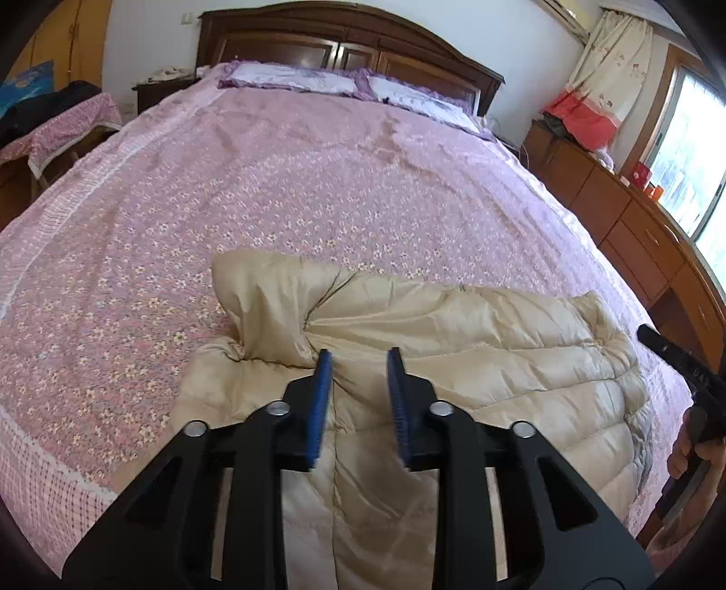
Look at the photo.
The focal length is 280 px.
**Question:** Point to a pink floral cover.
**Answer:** (272, 191)

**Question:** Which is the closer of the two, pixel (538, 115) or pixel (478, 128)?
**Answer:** Pixel (478, 128)

